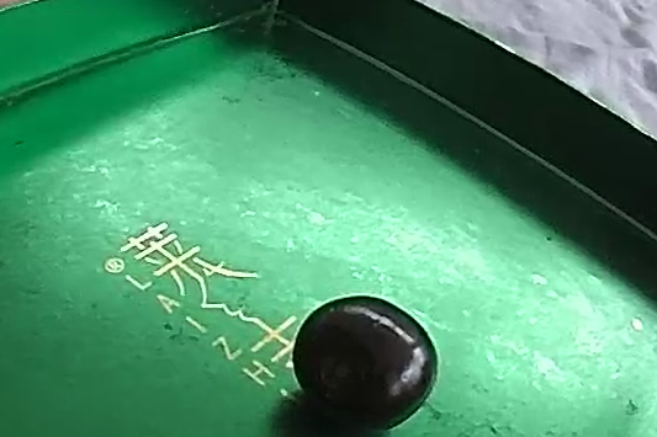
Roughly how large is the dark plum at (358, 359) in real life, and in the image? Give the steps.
Physical span ≈ 2.9 cm
Endpoints: (299, 330), (429, 395)
Span in the image = √((429 - 299)² + (395 - 330)²) = 145 px
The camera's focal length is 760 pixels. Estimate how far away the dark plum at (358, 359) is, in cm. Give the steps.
Distance from the camera = focal length · physical span / span in the image = 760 · 2.9 / 145 = 15.2 cm
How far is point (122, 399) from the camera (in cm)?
14.9
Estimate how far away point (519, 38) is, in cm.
34.8
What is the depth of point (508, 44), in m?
0.346
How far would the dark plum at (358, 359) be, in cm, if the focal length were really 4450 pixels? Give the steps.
Distance from the camera = focal length · physical span / span in the image = 4450 · 2.9 / 145 = 89.0 cm
